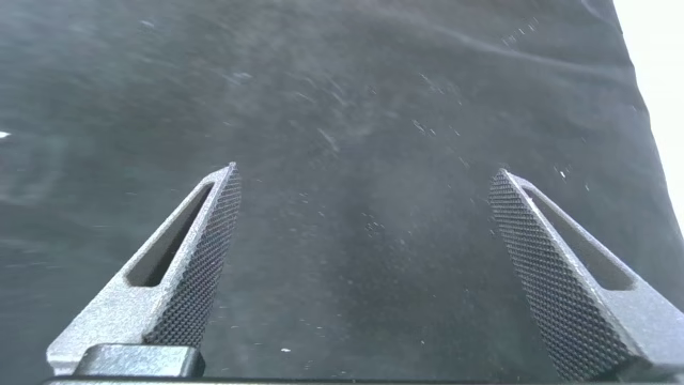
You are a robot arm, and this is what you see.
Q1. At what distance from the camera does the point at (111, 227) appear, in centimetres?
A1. 21.0 cm

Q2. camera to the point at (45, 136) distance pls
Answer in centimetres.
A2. 22.9 cm

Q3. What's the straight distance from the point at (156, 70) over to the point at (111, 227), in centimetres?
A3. 12.5 cm

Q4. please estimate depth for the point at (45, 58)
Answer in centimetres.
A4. 25.3 cm

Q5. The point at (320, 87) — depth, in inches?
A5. 10.7 in

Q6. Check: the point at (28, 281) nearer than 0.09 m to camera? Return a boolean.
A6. false

